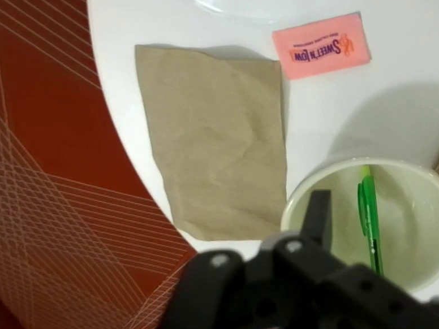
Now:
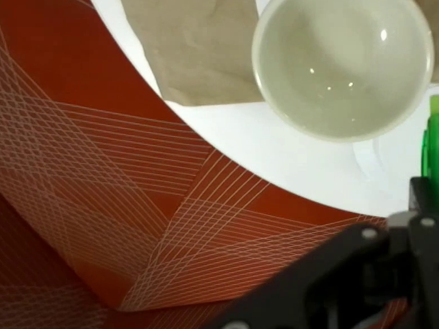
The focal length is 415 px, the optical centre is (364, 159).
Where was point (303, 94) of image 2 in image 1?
hidden
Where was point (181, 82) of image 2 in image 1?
[197, 216]
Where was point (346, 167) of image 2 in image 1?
hidden
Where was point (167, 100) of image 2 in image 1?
[180, 229]
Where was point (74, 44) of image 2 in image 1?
[79, 123]
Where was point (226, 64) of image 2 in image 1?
[246, 203]
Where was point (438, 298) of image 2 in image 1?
on the gripper
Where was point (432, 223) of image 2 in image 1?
on the gripper
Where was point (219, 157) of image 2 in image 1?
hidden
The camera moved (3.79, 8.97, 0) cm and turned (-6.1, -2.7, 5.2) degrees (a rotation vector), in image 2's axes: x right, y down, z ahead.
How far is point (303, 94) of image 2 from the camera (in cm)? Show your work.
Match in image 1: hidden, so can't triangulate
Depth by eye ≈ 33.9 cm
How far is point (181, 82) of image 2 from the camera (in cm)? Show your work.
Match in image 1: (197, 216)
Lens distortion: small
With the camera's turn undone = (197, 216) rotated by (6.1, 2.7, -5.2) degrees = (225, 184)
Disparity in y = 184 − 82 = 102 px
Pixels from centre = 184 − 159 = 25 px
Depth = (focal length × move down − pixels from centre × move ahead) ÷ disparity = (415 × 8.97 − 25 × 0) ÷ 102 = (3722.55 − 0) ÷ 102 = 3722.55 ÷ 102 = 36.5 cm
